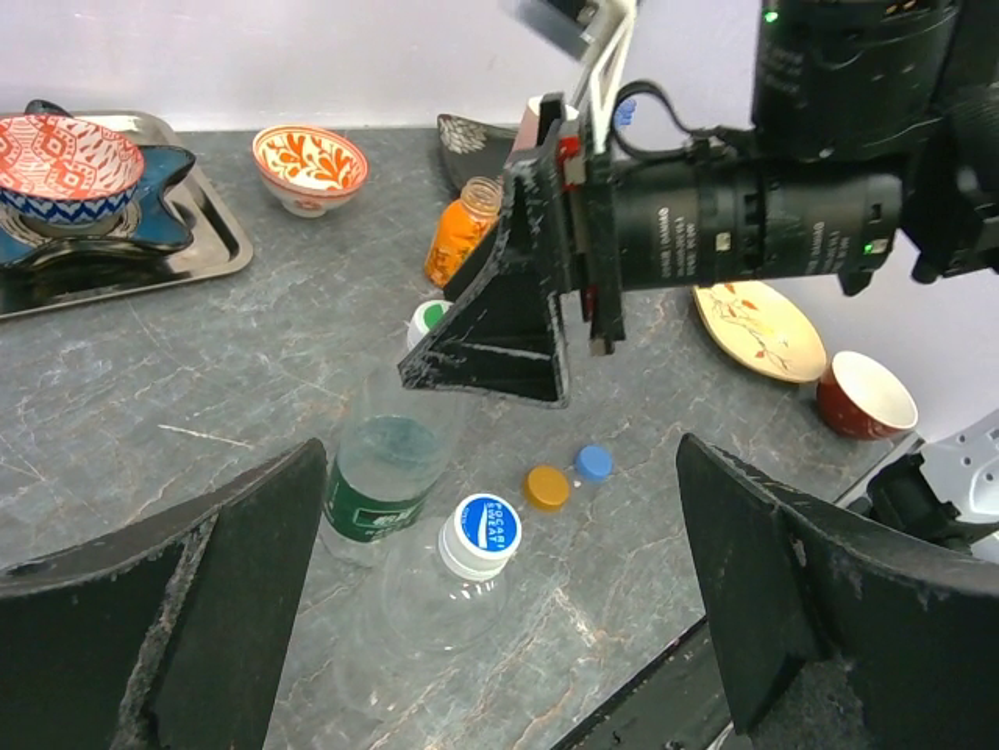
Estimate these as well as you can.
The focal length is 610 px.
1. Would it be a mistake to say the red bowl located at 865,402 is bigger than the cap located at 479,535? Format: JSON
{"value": "no"}
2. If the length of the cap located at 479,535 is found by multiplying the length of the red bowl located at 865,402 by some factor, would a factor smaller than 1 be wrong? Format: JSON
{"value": "no"}
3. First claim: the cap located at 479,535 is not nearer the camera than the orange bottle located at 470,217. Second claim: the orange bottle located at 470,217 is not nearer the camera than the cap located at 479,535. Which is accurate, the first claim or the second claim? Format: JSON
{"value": "the second claim"}
